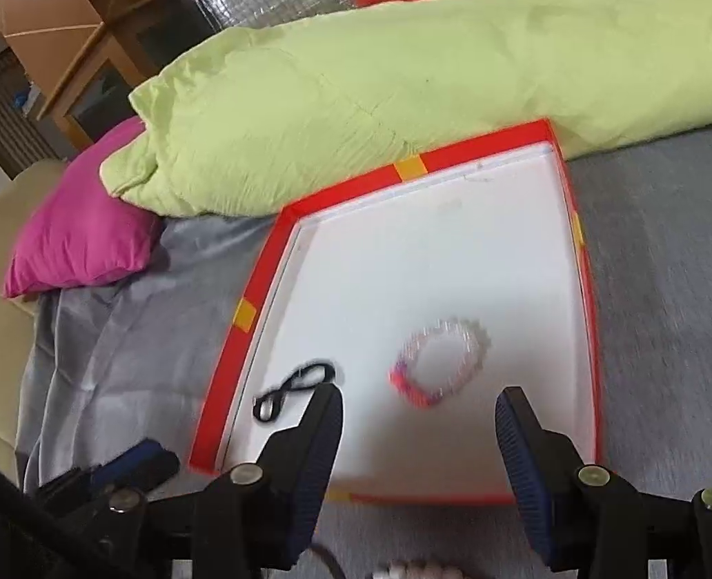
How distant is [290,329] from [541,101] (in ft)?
0.873

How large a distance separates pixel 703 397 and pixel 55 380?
80.1 cm

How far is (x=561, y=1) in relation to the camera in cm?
27.6

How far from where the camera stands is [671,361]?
167 mm

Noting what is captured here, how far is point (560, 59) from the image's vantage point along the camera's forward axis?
9.97 inches

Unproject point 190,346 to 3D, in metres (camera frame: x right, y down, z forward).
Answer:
(-0.179, 0.061, 0.429)

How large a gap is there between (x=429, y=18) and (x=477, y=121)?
0.110 meters

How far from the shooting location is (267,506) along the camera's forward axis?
77 mm

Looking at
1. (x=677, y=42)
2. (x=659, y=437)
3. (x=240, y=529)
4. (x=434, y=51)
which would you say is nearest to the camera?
(x=240, y=529)

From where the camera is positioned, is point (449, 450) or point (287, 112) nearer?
point (449, 450)

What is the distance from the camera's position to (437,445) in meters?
0.209

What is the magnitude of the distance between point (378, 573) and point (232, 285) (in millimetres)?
351

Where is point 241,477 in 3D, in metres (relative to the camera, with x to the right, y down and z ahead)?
(-0.025, 0.038, 0.079)

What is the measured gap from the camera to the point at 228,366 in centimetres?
32.9

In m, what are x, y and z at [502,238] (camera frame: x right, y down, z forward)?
(0.098, -0.034, 0.271)

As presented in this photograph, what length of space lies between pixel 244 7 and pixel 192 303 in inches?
30.44

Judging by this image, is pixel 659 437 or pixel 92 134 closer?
pixel 659 437

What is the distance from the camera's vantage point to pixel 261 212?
0.464 m

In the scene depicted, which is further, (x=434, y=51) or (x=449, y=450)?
(x=434, y=51)

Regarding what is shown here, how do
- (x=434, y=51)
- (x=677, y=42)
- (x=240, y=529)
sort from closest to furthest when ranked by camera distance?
1. (x=240, y=529)
2. (x=677, y=42)
3. (x=434, y=51)

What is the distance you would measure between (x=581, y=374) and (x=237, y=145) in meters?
0.369

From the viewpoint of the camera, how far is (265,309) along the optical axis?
1.230ft

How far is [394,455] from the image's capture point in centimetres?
22.0
